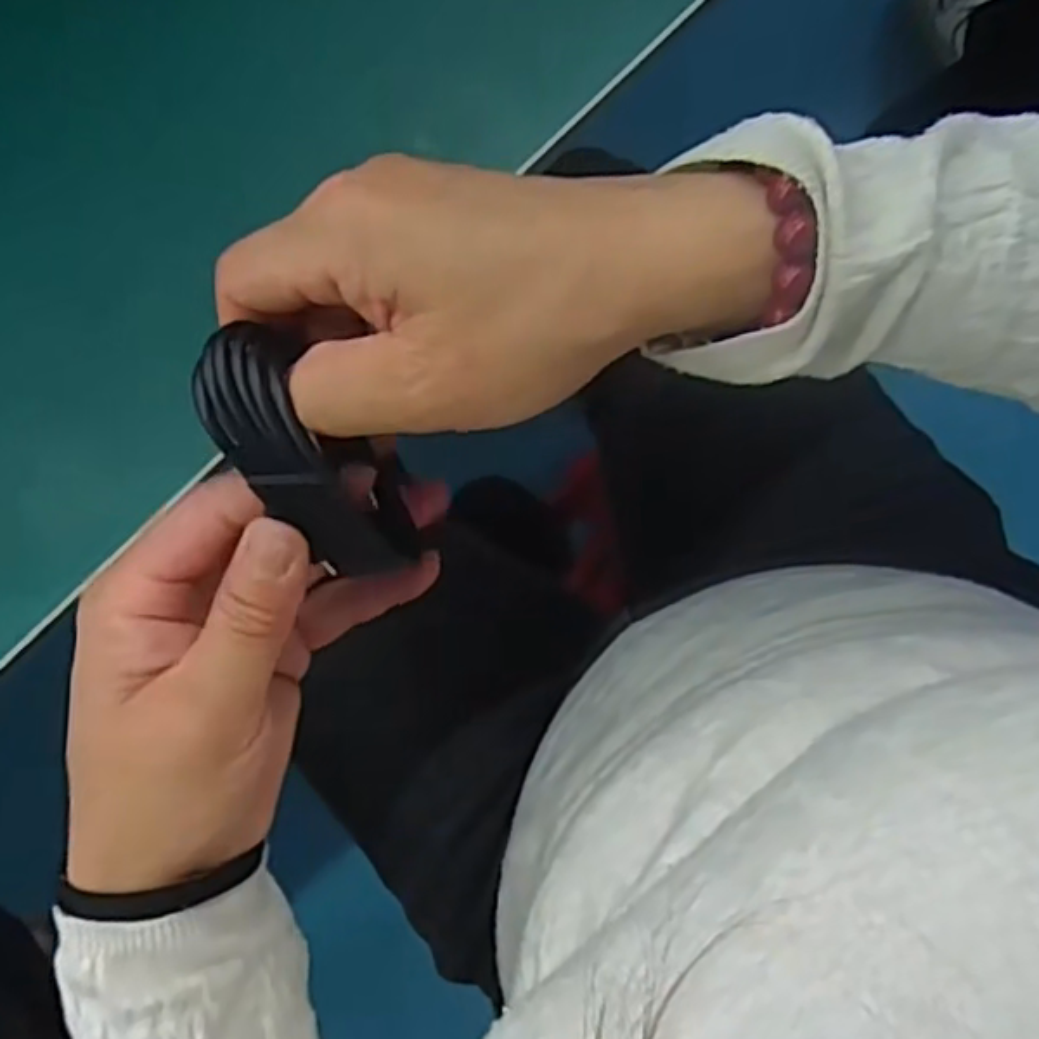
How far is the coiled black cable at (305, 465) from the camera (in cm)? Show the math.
Endpoints: (211, 334), (401, 567)
Real span ≈ 7.8 cm
Span in the image = √((401 − 211)² + (567 − 334)²) = 301 px
Focal length ≈ 970 px
Distance = focal length × real span ÷ span in the image = 970 × 7.8 ÷ 301 = 25.1 cm
